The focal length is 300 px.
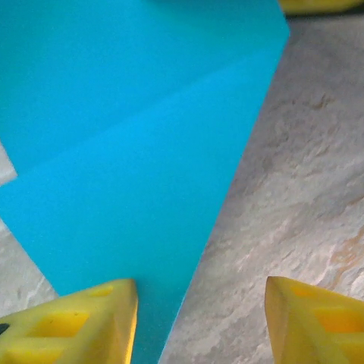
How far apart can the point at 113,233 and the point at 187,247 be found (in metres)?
0.023

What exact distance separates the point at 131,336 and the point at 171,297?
0.64 inches

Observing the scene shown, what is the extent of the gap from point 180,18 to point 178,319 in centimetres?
10.6

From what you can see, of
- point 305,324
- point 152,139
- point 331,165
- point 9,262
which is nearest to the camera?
point 305,324

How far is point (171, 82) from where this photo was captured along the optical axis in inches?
3.09

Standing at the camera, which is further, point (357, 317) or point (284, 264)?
point (284, 264)

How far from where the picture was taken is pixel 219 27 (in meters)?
0.074

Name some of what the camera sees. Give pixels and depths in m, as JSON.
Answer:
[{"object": "marble counter", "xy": [343, 190], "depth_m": 0.131}]

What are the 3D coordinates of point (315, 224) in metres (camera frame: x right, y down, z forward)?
(0.059, 0.019, 0.129)

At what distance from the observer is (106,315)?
0.224ft

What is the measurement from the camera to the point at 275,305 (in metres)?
0.081

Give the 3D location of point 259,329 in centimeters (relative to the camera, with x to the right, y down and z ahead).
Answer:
(3.3, 6.3, 12.4)

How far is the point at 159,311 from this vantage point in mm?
99

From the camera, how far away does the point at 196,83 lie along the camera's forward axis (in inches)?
2.96

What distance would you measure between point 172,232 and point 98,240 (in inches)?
0.94

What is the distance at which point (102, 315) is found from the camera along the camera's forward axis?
0.068 meters

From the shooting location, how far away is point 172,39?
0.078 metres

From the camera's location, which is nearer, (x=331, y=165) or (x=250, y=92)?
(x=250, y=92)
